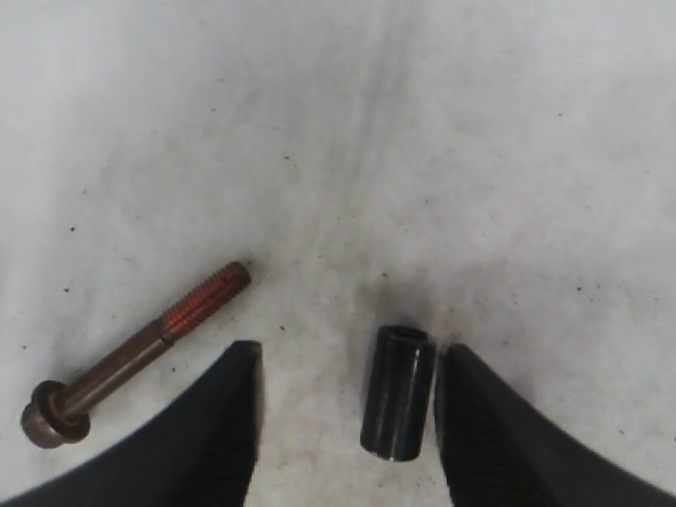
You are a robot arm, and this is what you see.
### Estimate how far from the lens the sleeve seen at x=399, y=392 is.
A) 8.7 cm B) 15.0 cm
B

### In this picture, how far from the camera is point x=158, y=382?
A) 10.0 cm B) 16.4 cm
B

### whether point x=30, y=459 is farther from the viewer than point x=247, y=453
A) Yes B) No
A

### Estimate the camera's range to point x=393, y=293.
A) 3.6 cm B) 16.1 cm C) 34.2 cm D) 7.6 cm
B

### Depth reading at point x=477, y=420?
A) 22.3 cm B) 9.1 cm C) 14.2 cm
B

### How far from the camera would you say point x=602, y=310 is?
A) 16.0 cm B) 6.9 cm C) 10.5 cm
A

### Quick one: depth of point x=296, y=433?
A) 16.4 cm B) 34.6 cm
A

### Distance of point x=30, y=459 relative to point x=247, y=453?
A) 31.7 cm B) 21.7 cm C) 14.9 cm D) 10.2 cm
D

